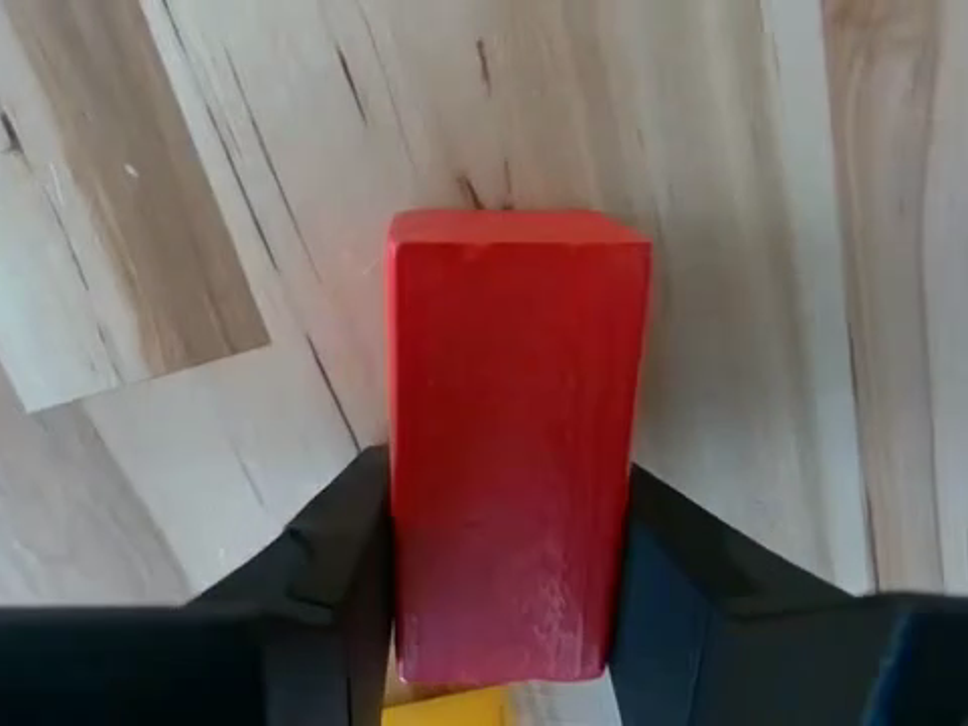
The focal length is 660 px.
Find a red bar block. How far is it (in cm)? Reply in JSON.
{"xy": [519, 444], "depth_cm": 7.6}
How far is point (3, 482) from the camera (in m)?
0.113
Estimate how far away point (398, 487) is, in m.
0.078
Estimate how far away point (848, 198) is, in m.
0.094
